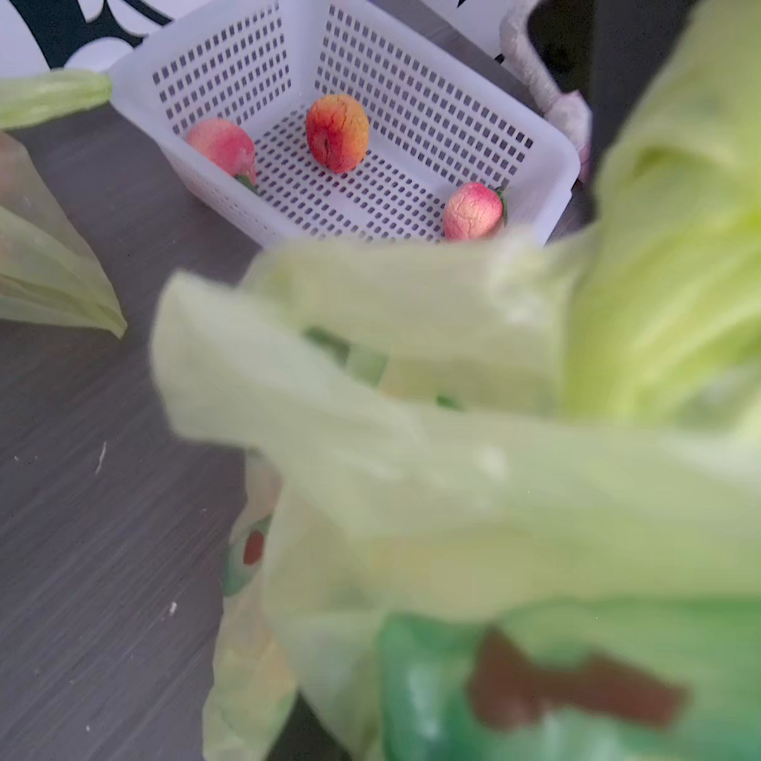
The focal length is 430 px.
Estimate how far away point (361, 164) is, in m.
0.479
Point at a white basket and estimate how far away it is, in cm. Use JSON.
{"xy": [401, 66], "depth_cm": 43.8}
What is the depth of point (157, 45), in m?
0.351
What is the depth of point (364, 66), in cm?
45.9
